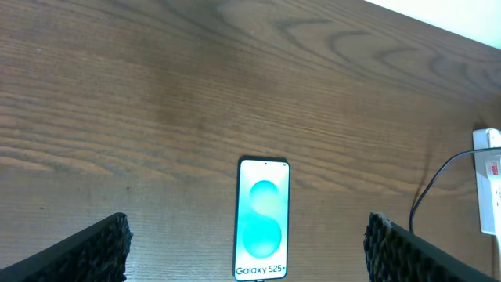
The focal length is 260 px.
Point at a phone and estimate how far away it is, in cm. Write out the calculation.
Location: (263, 178)
Edges: (235, 218), (288, 220)
Apparent span = sqrt((288 - 235)^2 + (220 - 218)^2) = 53 px
Real span: about 7.4 cm
Depth = focal length * real span / apparent span = 260 * 7.4 / 53 = 36.3 cm
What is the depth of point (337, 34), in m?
0.435
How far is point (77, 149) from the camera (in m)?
0.287
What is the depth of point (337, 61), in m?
0.427
